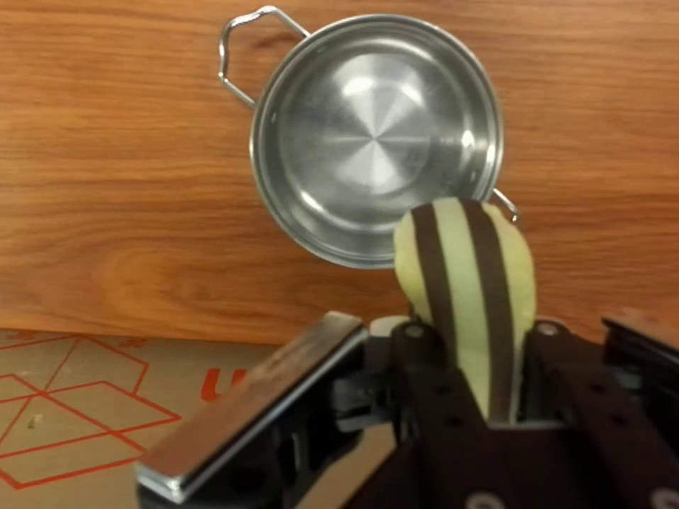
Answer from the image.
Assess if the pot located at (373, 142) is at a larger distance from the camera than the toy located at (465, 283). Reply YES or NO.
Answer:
YES
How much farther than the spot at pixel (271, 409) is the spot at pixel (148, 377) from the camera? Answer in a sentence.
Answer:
Relative to the spot at pixel (271, 409), the spot at pixel (148, 377) is further back by 15.7 cm.
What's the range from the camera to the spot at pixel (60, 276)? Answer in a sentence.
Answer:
The estimated depth of the spot at pixel (60, 276) from the camera is 27.8 cm.
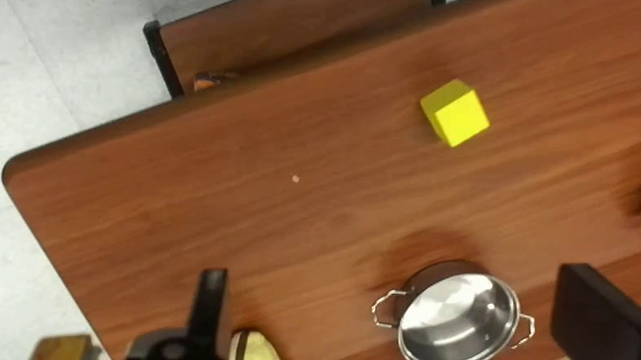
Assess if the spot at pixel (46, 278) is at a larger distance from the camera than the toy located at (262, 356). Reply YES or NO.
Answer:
YES
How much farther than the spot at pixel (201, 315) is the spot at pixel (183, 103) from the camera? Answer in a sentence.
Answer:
Relative to the spot at pixel (201, 315), the spot at pixel (183, 103) is further back by 27.5 cm.
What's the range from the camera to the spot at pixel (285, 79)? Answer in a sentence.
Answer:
The estimated depth of the spot at pixel (285, 79) from the camera is 40.3 cm.
